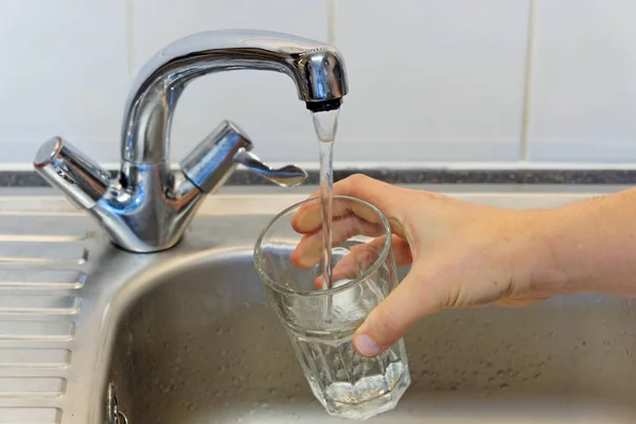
what length is the clear glass tumbler
Measure in cm. That's around 14.2 centimeters.
How much jaw opening does the clear glass tumbler require, in cm? Around 7.8 centimeters across.
Tell me how far into the scene the chrome faucet sits, measured from the camera. Measure in cm. Maybe 81.6 centimeters.
